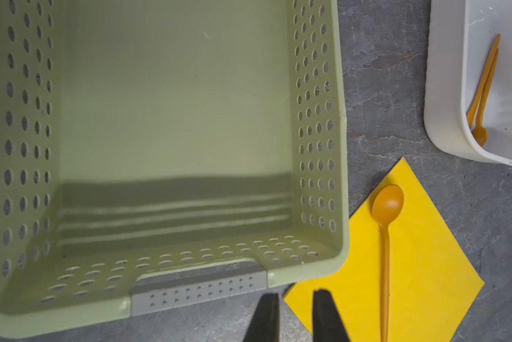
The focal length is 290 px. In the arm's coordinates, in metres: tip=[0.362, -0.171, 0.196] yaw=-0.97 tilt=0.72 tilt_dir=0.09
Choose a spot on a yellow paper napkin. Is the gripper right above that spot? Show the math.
Yellow paper napkin: pixel (436, 284)
Spot straight below the gripper: (288, 313)
Gap right in the picture ≈ 0.273 m
Gap up in the picture ≈ -0.071 m, after correcting for the viewing angle (in raw pixels, the point is above the landing spot)
Picture right, in the arm's axes = (cos(yaw), sin(yaw)) = (cos(-0.97), sin(-0.97)) = (0.565, -0.825)
Picture up, in the arm's axes = (-sin(yaw), cos(yaw)) = (0.825, 0.565)
Move = gap right * picture right + gap up * picture up = 0.273 * (0.565, -0.825) + (-0.071) * (0.825, 0.565) = (0.096, -0.265) m
Goal = tip + move = (0.362, -0.171) + (0.096, -0.265) = (0.458, -0.436) m
Distance to move = sqrt(0.096^2 + (-0.265)^2) = 0.282 m
Lined up (within 0.02 m)? 0.282 >= 0.02, so no
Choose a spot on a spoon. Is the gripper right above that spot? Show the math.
Spoon: pixel (387, 206)
Spot straight below the gripper: (288, 313)
Gap right in the picture ≈ 0.190 m
Gap up in the picture ≈ 0.019 m
Picture right, in the arm's axes = (cos(yaw), sin(yaw)) = (cos(-0.97), sin(-0.97)) = (0.565, -0.825)
Picture up, in the arm's axes = (-sin(yaw), cos(yaw)) = (0.825, 0.565)
Move = gap right * picture right + gap up * picture up = 0.190 * (0.565, -0.825) + 0.019 * (0.825, 0.565) = (0.123, -0.146) m
Goal = tip + move = (0.362, -0.171) + (0.123, -0.146) = (0.485, -0.317) m
Distance to move = sqrt(0.123^2 + (-0.146)^2) = 0.191 m
Lined up (within 0.02 m)? 0.191 >= 0.02, so no
